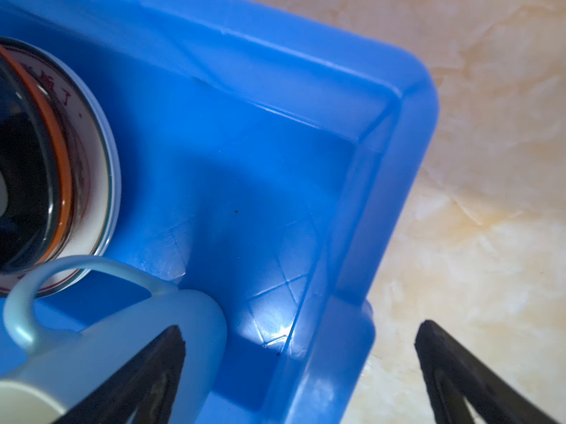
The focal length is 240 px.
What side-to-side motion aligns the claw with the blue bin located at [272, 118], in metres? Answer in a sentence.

The lateral shift required before the jaws line up with the blue bin is 0.018 metres to the left.

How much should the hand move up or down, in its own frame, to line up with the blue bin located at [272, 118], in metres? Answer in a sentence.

In the gripper's frame, the vertical correction needed to align with the blue bin located at [272, 118] is 0.058 metres up.

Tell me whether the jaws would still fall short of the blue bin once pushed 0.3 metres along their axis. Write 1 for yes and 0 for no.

0

